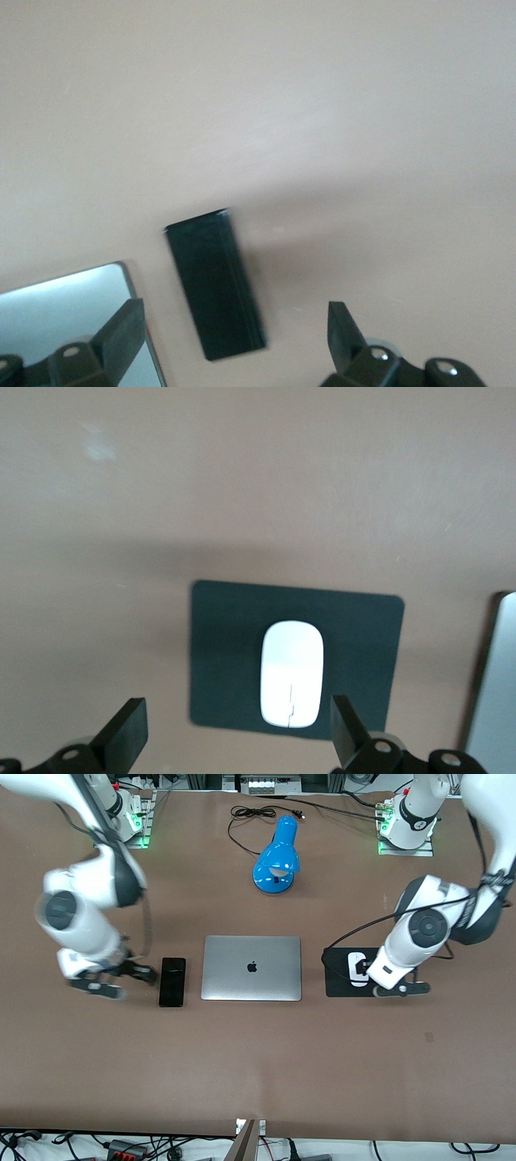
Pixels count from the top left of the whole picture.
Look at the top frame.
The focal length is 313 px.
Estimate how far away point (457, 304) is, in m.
0.335
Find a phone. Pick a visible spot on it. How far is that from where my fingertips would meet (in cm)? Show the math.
Where the fingertips would meet: pixel (239, 308), depth ≈ 16.4 cm
Phone: pixel (213, 285), depth ≈ 33.6 cm
Forward = object depth - fingertip depth = 33.6 - 16.4 = 17.2 cm
Right of the fingertips ≈ -3.9 cm
Down from the fingertips ≈ 3.8 cm
Straight-line distance = √(forward² + right² + down²) = √(17.2² + (-3.9)² + 3.8²) = 18.0 cm
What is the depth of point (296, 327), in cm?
34.7
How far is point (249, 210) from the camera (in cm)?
33.8
